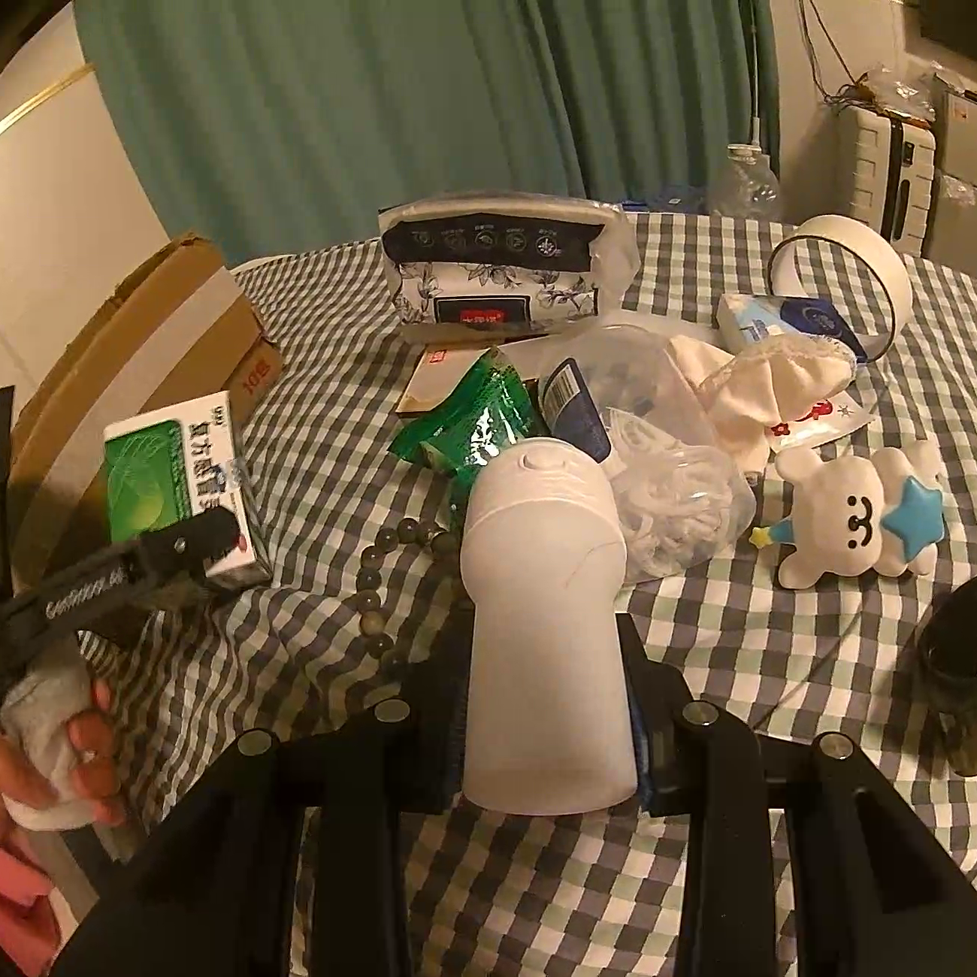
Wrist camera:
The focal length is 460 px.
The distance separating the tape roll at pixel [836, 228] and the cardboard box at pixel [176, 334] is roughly 39.8 cm.
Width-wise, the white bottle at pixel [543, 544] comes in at 3.1 cm.
